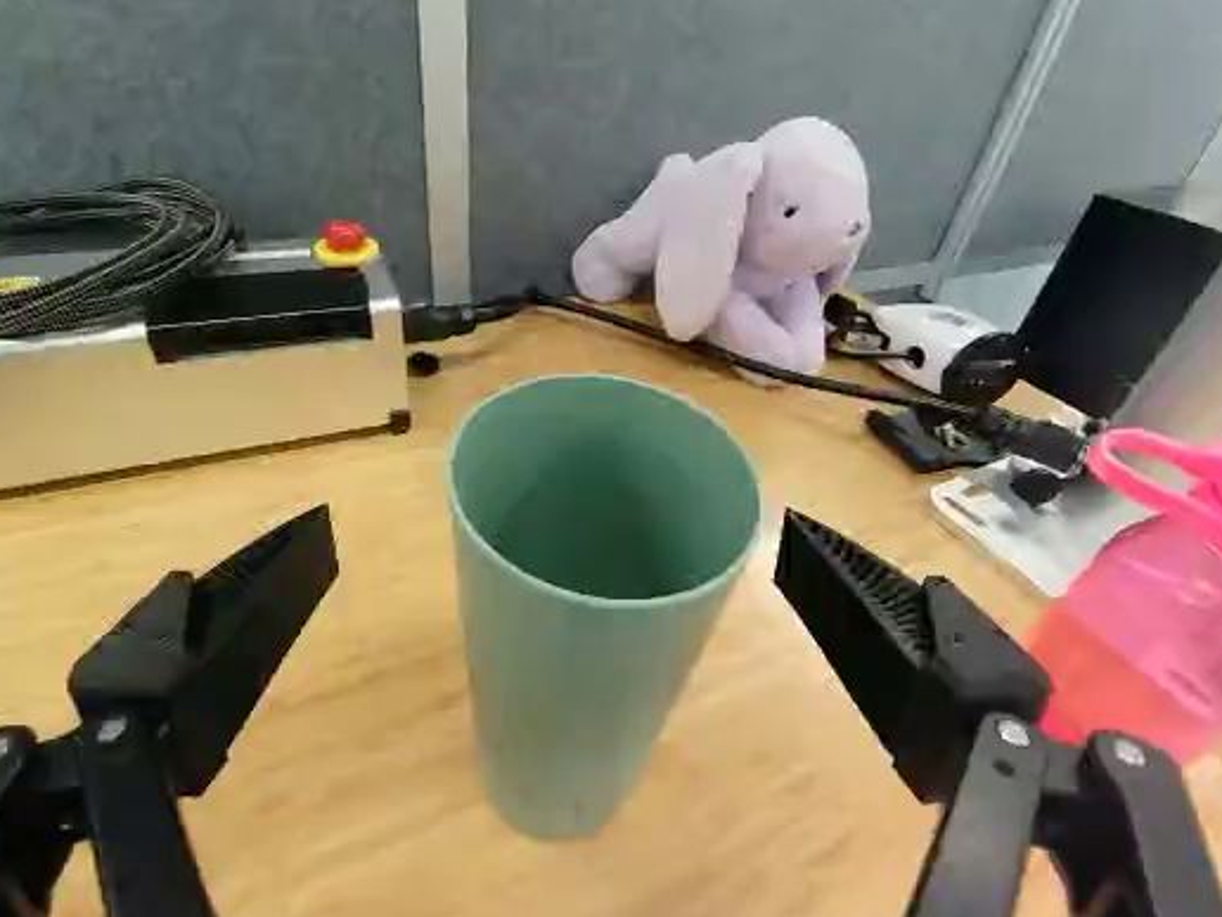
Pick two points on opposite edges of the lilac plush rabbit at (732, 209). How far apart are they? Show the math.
True size ≈ 16.4 cm
Opposite edges: (687, 339), (758, 136)
Size in the image = sqrt((758 - 687)^2 + (339 - 136)^2) = 215 px
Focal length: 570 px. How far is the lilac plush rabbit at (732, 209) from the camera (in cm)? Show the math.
Depth = focal length * true size / size in the image = 570 * 16.4 / 215 = 43.5 cm
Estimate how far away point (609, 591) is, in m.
0.227
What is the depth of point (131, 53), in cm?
39.0
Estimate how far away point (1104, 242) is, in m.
0.849
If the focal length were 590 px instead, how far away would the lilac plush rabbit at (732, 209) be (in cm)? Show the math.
Depth = focal length * true size / size in the image = 590 * 16.4 / 215 = 45.0 cm
